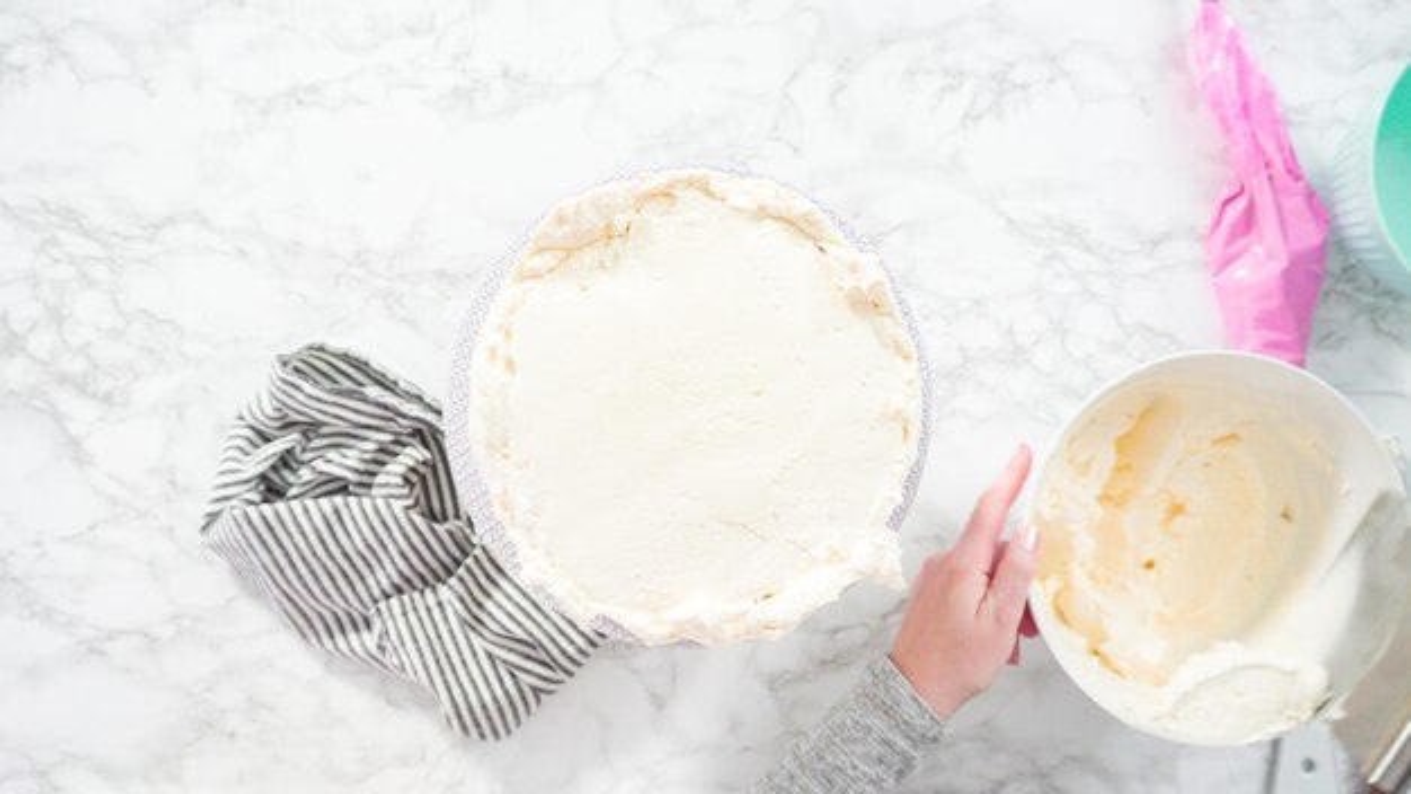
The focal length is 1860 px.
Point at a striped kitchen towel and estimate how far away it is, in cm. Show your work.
Pixel: (382, 544)
Edge pixels: (255, 400), (530, 711)
Apparent size = √((530 - 255)² + (711 - 400)²) = 415 px
Actual size ≈ 23.3 cm
Distance = focal length · actual size / apparent size = 1860 · 23.3 / 415 = 104.4 cm
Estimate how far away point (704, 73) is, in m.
1.079
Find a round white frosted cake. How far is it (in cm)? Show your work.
Pixel: (695, 407)
Edge pixels: (645, 181), (749, 637)
Apparent size = √((749 - 645)² + (637 - 181)²) = 468 px
Actual size ≈ 22.6 cm
Distance = focal length · actual size / apparent size = 1860 · 22.6 / 468 = 89.8 cm
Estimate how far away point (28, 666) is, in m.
1.083
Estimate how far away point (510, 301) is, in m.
0.896
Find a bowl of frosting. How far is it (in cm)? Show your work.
Pixel: (1216, 547)
Edge pixels: (1211, 740), (1216, 353)
Apparent size = √((1216 - 1211)² + (740 - 353)²) = 387 px
Actual size ≈ 21.2 cm
Distance = focal length · actual size / apparent size = 1860 · 21.2 / 387 = 101.9 cm
